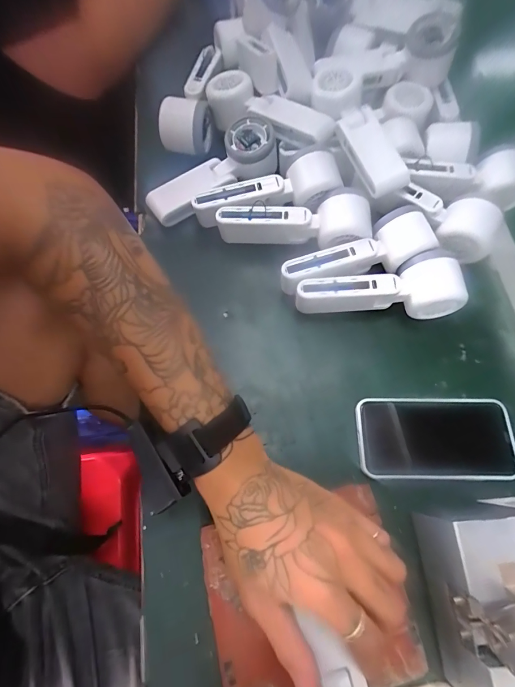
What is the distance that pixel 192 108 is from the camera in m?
0.408

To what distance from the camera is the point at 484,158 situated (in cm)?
39.2

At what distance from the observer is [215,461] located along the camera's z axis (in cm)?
24.7

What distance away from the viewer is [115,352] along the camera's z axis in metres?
0.245

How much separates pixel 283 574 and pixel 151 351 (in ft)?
0.540

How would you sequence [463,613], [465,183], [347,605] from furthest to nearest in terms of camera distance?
[465,183] → [463,613] → [347,605]

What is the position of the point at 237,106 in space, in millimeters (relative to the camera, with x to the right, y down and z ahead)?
(-23, -272, 405)

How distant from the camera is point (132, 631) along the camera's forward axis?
0.430 m

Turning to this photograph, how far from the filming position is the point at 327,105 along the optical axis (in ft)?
1.285

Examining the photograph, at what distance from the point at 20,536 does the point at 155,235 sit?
373mm

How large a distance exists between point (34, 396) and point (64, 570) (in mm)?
236

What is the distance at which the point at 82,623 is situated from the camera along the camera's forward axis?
41.4cm

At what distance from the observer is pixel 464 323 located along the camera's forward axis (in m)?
0.386

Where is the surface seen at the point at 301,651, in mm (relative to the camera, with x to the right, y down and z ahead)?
(28, 195, 224)

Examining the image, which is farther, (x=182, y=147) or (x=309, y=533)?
(x=182, y=147)

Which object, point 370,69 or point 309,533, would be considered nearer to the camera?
point 309,533

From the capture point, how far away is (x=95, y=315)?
236 millimetres

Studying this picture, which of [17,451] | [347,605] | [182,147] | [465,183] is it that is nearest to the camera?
[347,605]

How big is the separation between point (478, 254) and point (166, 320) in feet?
1.127

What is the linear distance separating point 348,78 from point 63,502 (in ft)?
1.922

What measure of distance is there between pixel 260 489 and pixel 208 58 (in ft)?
1.677

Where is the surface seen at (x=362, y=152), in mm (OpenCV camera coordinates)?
(115, -208, 386)

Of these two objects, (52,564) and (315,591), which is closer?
(315,591)
